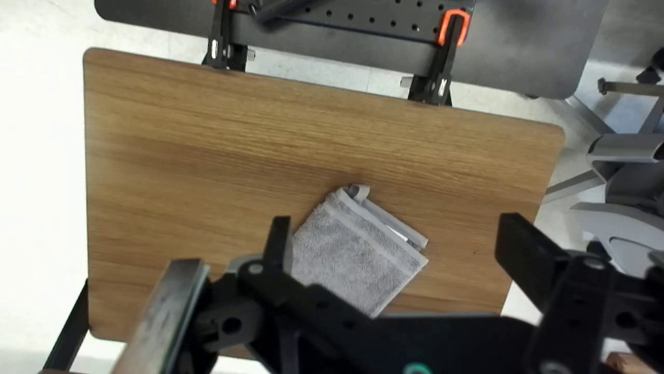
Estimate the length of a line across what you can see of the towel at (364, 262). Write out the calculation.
Real size ~ 17.5 cm
Edge pixels: (310, 213), (398, 293)
Size in the image = sqrt((398 - 310)**2 + (293 - 213)**2) = 119 px
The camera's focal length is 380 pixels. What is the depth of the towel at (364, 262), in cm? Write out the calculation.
Distance = focal length * real size / size in the image = 380 * 17.5 / 119 = 55.9 cm
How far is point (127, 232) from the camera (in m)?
0.553
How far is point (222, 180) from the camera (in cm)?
52.7
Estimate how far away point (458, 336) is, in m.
0.089
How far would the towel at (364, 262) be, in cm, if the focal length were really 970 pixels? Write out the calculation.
Distance = focal length * real size / size in the image = 970 * 17.5 / 119 = 142.6 cm
